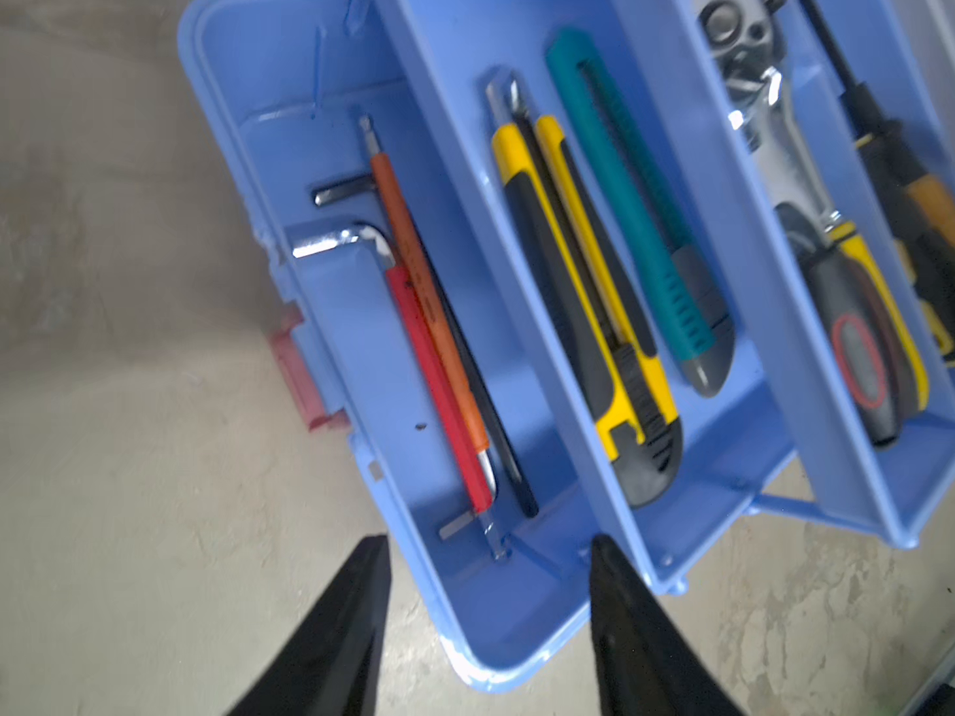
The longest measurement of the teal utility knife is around 15.3 centimeters.
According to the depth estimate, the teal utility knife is 18.5 centimeters from the camera.
